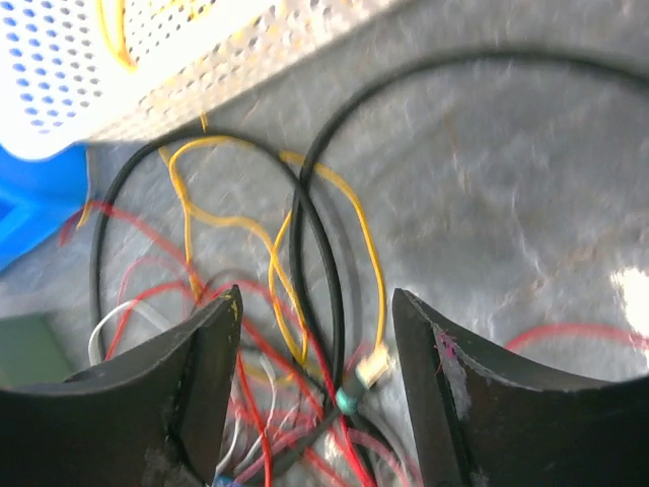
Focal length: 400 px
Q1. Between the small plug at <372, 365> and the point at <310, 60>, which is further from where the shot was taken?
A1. point at <310, 60>

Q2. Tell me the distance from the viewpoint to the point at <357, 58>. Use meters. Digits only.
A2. 0.216

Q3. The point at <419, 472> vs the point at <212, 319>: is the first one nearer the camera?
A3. No

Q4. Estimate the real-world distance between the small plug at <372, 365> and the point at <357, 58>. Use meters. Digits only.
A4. 0.161

